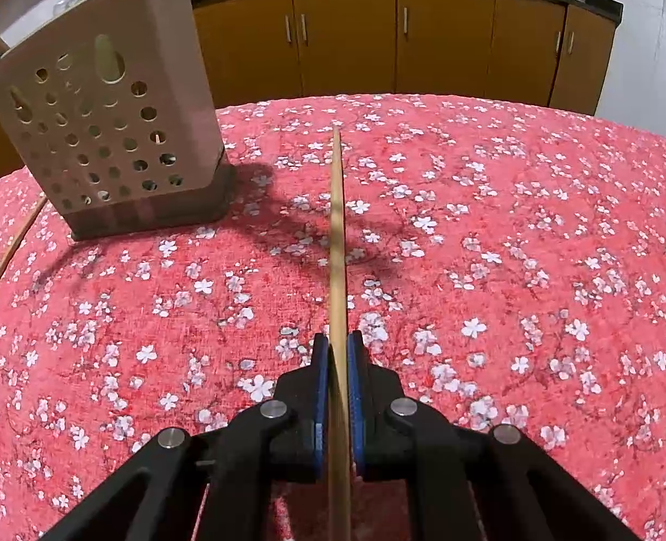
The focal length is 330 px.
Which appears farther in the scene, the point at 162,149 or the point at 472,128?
the point at 472,128

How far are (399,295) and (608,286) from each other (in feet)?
0.40

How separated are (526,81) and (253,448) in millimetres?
1675

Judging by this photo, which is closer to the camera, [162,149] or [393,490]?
[393,490]

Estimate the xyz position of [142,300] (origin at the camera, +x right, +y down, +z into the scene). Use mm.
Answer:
(-99, 16, 153)

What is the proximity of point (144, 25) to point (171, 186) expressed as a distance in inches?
3.64

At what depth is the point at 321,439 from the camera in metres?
0.07

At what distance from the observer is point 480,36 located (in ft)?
3.30

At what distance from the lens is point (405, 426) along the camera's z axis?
0.07 metres

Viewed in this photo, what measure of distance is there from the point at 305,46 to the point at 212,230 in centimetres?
118.6

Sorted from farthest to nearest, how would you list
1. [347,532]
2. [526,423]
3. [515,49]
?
1. [515,49]
2. [526,423]
3. [347,532]

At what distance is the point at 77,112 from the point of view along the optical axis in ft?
0.39

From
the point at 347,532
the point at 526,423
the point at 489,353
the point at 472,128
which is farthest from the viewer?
the point at 472,128

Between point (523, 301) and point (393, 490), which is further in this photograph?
point (523, 301)

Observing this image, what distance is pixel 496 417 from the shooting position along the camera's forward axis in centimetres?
10.8

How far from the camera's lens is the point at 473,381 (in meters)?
0.12

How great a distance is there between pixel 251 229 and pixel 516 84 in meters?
1.55

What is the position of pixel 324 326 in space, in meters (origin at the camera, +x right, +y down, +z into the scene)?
(-0.004, 0.024, 0.140)

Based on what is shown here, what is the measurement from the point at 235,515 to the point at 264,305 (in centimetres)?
10.9

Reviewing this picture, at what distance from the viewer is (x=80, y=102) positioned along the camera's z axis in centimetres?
11.4

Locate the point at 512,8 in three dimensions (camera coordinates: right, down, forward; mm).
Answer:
(728, -1060, 884)

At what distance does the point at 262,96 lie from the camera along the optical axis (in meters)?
1.19

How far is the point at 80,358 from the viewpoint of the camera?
132 mm
